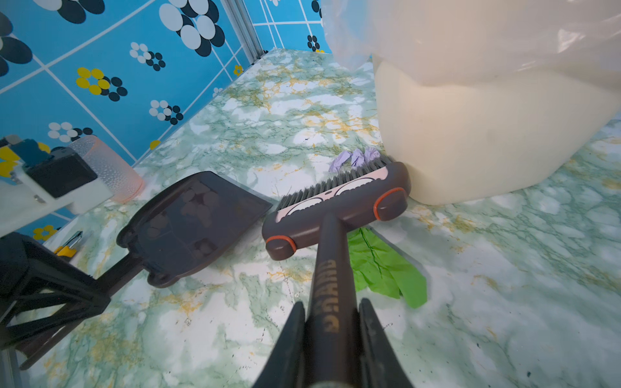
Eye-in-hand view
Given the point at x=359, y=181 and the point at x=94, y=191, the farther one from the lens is the point at x=94, y=191.
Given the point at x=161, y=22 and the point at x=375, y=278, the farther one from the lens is the point at x=161, y=22.
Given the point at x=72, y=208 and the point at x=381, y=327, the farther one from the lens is the point at x=72, y=208.
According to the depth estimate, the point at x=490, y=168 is 20.1 cm from the camera.
